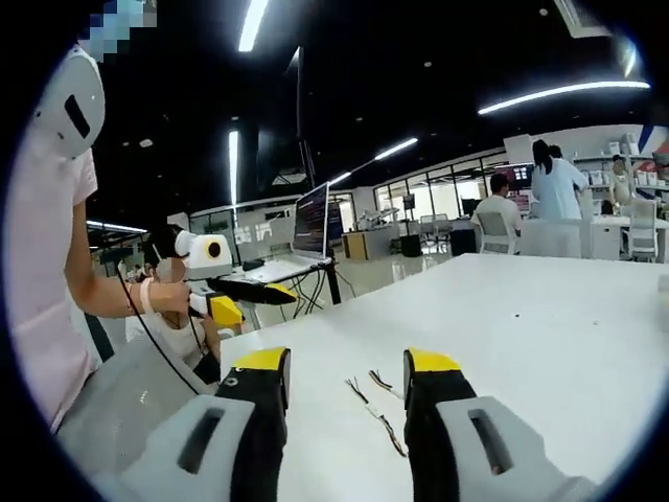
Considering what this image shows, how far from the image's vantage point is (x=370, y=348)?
0.422m

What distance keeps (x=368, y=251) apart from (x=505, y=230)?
3588 mm

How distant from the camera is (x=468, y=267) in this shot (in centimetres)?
84.6

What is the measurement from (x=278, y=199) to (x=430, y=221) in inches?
147.65

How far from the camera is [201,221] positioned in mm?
4623

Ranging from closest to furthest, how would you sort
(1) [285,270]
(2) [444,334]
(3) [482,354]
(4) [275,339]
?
(3) [482,354] → (2) [444,334] → (4) [275,339] → (1) [285,270]

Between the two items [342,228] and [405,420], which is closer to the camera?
[405,420]

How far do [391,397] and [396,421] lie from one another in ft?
0.163

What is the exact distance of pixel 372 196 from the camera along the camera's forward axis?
5.571 metres

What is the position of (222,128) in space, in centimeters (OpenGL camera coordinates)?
(-152.8, 163.5, -219.6)

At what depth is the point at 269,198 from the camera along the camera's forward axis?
16.958 ft

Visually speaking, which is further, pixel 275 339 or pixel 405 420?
pixel 275 339

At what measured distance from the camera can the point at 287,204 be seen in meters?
5.368

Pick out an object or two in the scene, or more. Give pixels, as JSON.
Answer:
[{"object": "tabletop", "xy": [545, 313]}]

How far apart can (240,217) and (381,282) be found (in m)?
3.710

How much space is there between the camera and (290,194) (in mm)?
5304

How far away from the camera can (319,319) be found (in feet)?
2.040

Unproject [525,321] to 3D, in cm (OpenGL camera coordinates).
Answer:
(40.5, -14.6, -34.2)
